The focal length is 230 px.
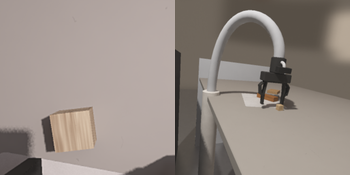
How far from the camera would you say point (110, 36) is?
168mm

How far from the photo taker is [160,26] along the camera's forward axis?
164mm

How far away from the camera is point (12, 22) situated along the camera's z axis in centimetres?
17.7

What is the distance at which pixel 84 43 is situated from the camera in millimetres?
171

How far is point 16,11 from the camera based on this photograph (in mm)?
176

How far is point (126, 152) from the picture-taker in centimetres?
16.8

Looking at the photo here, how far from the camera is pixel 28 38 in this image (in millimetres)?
176

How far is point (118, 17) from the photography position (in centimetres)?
16.7
